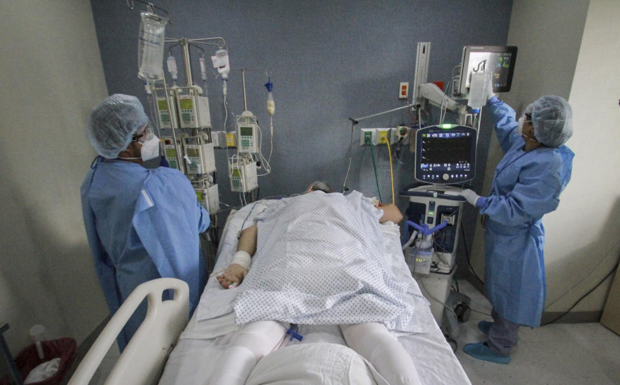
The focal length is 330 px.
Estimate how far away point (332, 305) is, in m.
1.240
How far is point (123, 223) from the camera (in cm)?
141.8
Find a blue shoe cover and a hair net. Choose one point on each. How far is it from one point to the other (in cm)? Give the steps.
Blue shoe cover: pixel (484, 353), depth ≈ 195.3 cm
Hair net: pixel (114, 124), depth ≈ 138.7 cm
Difference in the image plane ≈ 223.8 cm
Depth difference = 195.3 - 138.7 = 56.6 cm
Distance = √(difference in the image plane² + depth difference²) = √(223.8² + 56.6²) = 230.8 cm
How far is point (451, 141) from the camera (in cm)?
191.8
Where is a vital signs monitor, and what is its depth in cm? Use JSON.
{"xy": [445, 154], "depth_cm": 193.7}
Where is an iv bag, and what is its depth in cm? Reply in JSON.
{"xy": [151, 46], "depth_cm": 148.9}
